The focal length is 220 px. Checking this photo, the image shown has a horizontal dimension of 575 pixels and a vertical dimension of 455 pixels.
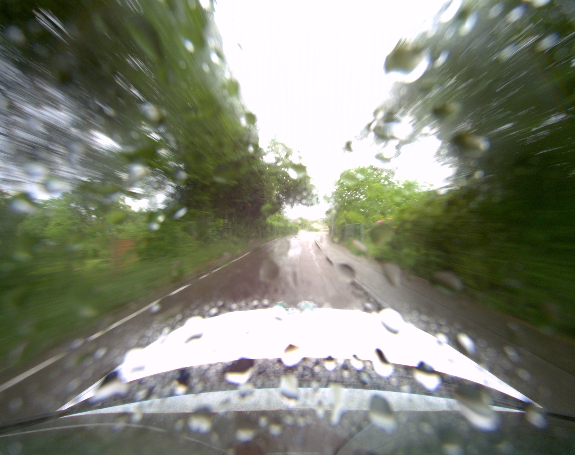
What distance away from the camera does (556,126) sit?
2458mm

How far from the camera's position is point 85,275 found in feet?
12.1

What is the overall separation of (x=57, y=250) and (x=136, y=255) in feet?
7.55

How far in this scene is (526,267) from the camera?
2945 mm

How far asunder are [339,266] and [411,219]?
2692 mm

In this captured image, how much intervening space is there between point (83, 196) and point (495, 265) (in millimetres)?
7266

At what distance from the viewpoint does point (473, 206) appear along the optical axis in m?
3.98

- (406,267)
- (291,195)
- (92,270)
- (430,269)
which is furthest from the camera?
(291,195)

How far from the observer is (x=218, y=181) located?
7285 millimetres

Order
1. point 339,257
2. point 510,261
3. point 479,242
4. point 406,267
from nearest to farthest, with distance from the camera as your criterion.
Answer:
point 510,261, point 479,242, point 406,267, point 339,257

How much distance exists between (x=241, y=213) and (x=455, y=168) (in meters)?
12.1

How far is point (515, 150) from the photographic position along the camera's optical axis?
3138mm

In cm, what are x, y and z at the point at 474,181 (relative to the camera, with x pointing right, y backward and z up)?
(357, -419, 85)

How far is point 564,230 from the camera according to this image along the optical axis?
2523 millimetres

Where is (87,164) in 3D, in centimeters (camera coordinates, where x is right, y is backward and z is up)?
(-347, -365, 103)

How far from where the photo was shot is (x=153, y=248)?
6.20 m

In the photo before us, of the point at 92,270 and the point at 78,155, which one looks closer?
the point at 78,155

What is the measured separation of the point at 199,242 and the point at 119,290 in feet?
16.7

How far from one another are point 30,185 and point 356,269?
737cm

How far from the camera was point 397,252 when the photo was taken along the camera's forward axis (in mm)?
8201

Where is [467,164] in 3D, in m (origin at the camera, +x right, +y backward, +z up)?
(2.94, -3.59, 1.02)

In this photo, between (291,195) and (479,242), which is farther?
(291,195)

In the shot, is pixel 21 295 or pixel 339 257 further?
pixel 339 257
